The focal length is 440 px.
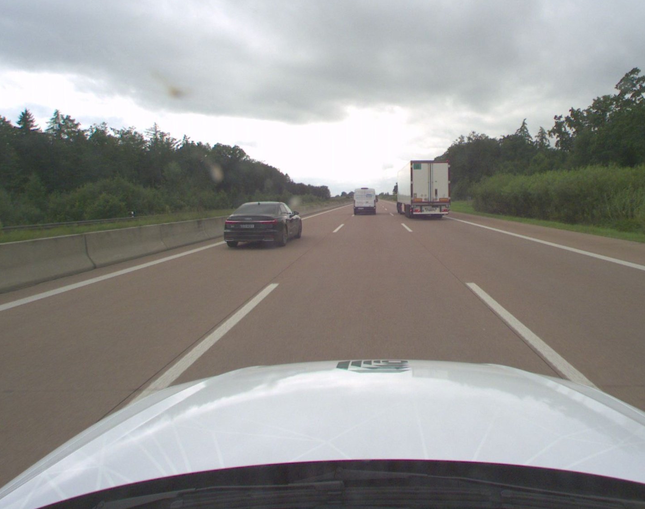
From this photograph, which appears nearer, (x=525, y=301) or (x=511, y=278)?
(x=525, y=301)

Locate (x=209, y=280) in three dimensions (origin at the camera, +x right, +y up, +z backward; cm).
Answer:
(-208, -44, -867)

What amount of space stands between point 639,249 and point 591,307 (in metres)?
7.50

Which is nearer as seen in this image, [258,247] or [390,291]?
[390,291]

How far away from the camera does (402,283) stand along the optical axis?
7724mm

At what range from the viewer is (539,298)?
6.26 m

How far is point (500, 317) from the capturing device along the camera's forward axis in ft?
17.5

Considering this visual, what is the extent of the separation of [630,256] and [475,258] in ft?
12.2

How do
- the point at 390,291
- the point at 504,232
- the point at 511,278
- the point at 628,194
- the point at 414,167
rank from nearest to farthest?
the point at 390,291
the point at 511,278
the point at 504,232
the point at 628,194
the point at 414,167

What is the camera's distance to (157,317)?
613cm

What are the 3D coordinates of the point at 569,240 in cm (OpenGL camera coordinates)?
(846, 47, -1417)

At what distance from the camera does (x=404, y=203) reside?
34844mm

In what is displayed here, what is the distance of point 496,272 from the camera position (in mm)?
8508

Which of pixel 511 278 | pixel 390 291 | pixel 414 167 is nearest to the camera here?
pixel 390 291

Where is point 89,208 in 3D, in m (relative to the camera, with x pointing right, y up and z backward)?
(-35.32, 7.37, -70.87)

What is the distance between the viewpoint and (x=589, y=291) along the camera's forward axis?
6.65 metres

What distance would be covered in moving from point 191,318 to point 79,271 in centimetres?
537

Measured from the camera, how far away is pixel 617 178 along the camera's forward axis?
2304cm

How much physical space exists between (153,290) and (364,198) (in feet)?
98.7

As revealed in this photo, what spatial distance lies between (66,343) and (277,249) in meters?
8.52

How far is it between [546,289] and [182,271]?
727cm

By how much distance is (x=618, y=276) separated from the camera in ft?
25.1

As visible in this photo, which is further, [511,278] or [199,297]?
[511,278]
